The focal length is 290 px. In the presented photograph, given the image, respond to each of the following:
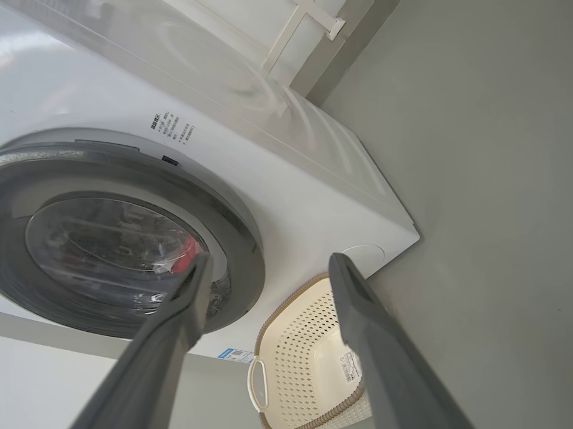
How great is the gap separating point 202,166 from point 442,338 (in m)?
0.464

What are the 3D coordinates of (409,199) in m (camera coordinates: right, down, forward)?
(0.261, -0.030, 0.647)

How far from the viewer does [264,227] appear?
0.479m

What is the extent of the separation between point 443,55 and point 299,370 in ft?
2.679

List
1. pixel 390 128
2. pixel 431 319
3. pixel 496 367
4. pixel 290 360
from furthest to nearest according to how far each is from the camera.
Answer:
pixel 390 128
pixel 290 360
pixel 431 319
pixel 496 367

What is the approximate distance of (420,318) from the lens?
20.48 inches

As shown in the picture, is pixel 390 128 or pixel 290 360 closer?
pixel 290 360

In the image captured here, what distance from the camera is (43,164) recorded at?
0.320 metres

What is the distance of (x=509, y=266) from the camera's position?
445mm

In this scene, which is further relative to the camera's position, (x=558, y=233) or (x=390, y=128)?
(x=390, y=128)

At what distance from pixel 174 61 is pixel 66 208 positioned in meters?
0.276

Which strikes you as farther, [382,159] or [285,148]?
[382,159]

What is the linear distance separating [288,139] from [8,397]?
6.158 feet

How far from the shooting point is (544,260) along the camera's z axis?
41.1 centimetres

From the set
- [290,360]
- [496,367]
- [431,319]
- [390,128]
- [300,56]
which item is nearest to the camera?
[496,367]

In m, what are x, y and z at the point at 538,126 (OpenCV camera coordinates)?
(0.399, -0.139, 0.492)

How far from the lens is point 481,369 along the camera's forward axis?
41.4 centimetres

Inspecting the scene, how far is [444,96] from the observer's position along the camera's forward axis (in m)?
0.686

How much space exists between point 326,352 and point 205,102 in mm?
574

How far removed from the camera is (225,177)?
1.341 ft

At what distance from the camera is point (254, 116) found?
0.456 meters

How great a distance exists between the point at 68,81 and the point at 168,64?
12.5cm

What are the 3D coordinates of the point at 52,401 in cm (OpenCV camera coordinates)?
(-122.1, 97.6, 131.5)
